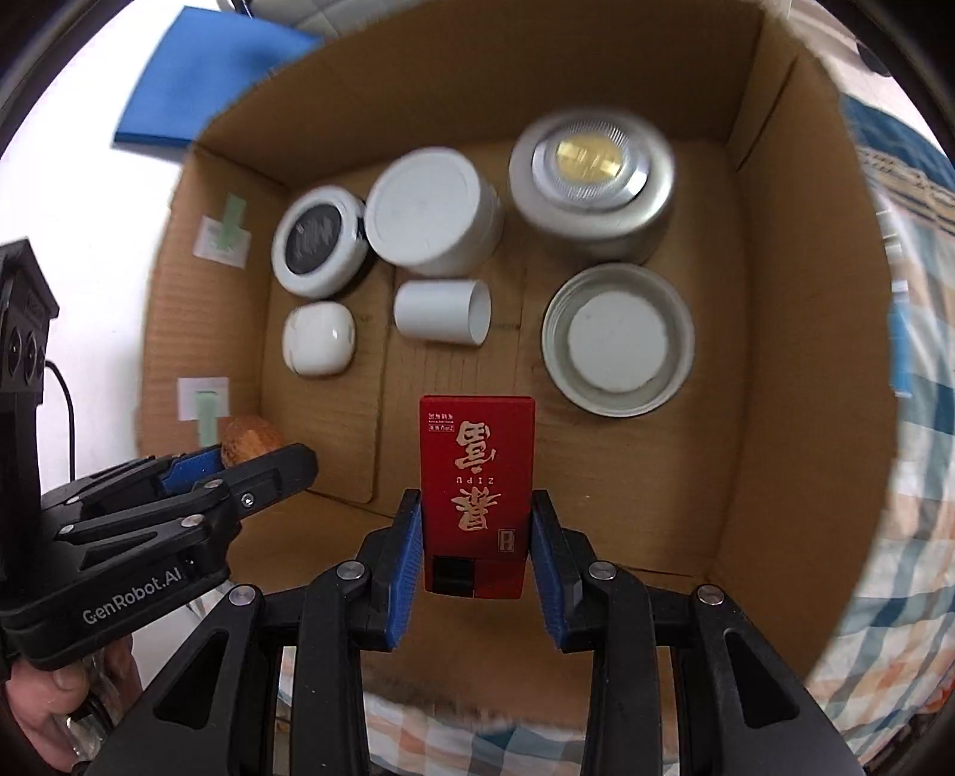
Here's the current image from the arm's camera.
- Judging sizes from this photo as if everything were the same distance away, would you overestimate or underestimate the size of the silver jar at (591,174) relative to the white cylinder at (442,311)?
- Overestimate.
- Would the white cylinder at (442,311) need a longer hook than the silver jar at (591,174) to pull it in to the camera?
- Yes.
